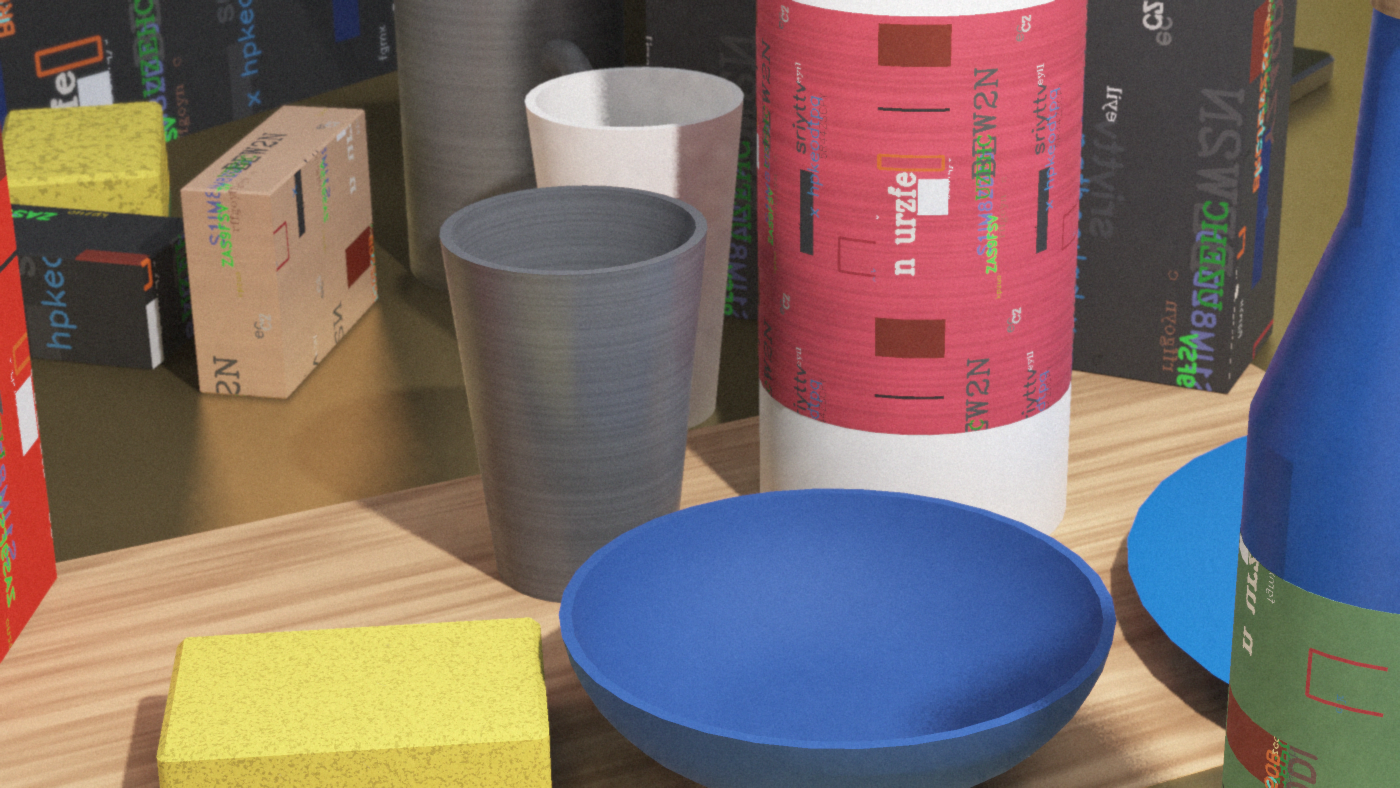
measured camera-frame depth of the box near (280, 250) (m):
0.824
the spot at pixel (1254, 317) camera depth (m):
0.847
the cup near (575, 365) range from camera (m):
0.671
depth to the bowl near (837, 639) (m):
0.673
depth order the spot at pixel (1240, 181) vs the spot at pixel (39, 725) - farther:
spot at pixel (1240, 181)
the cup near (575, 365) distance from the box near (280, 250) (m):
0.186
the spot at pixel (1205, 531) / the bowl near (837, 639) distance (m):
0.112
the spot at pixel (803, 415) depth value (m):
0.720
